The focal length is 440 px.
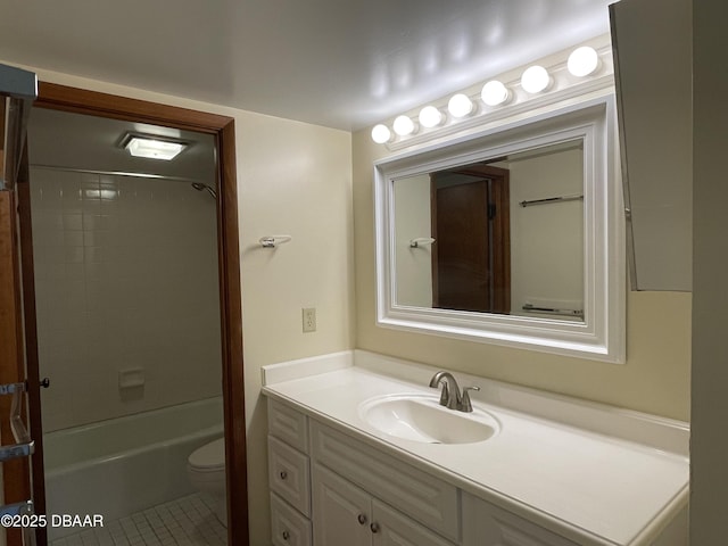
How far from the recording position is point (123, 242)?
2922 mm

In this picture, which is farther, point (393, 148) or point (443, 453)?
point (393, 148)

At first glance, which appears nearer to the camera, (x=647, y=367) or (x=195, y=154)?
(x=647, y=367)

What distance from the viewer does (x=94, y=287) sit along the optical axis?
2.82m

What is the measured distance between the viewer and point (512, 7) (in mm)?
1158

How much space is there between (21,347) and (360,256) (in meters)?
1.43

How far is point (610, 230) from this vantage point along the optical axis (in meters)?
1.35

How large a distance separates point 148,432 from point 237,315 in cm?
167

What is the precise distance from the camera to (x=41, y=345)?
2670 millimetres

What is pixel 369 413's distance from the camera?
167cm

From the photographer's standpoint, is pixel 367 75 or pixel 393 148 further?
pixel 393 148

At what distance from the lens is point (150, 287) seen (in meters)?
3.04

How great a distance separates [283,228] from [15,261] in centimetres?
100

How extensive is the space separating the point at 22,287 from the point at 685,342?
6.89 ft

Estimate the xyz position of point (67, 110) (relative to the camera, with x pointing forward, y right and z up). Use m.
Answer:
(1.54, -1.05, 0.57)

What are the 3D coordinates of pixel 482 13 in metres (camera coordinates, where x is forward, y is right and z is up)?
(1.18, 0.32, 0.70)

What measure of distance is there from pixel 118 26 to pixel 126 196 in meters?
1.95

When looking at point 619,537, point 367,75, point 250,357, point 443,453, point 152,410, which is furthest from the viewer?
point 152,410

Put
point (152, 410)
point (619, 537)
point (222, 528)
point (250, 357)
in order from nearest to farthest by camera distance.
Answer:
point (619, 537) → point (250, 357) → point (222, 528) → point (152, 410)

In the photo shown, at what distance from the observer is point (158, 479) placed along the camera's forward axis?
2568mm

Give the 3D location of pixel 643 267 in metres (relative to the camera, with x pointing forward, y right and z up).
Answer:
(0.89, 0.57, 0.01)

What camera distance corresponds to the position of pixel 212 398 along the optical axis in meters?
3.28

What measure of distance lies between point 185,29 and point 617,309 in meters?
1.51
